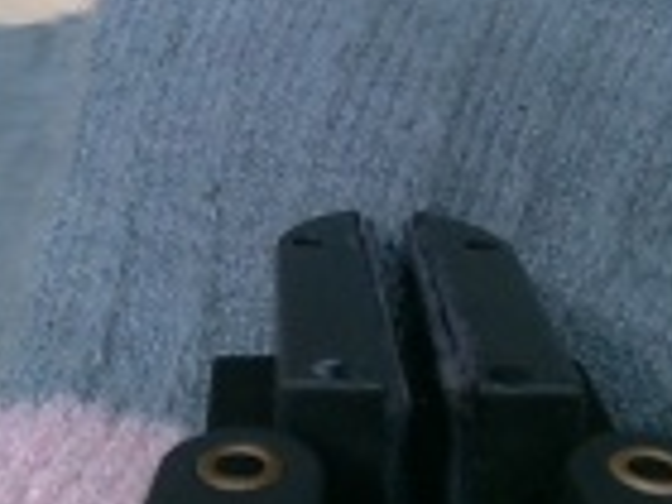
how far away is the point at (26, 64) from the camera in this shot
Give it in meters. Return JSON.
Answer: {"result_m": 0.237}
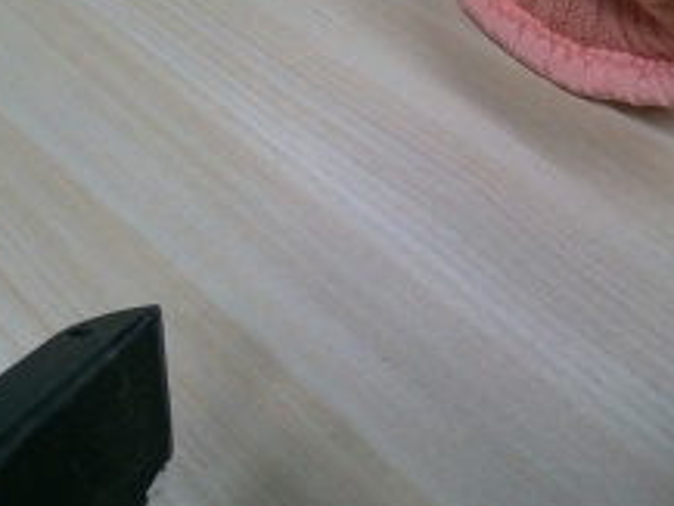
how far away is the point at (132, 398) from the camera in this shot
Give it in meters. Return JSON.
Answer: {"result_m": 0.078}
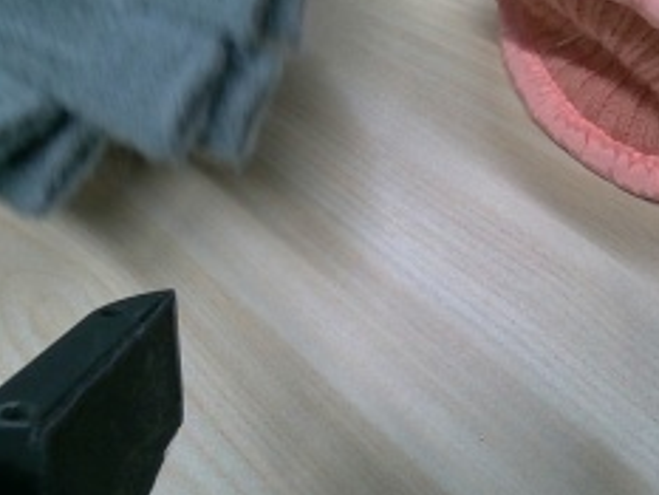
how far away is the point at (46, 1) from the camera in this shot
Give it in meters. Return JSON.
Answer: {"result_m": 0.134}
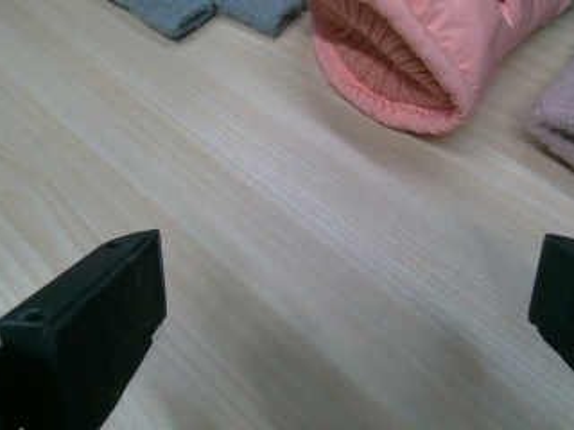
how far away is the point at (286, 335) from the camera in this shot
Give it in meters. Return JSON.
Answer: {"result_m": 0.120}
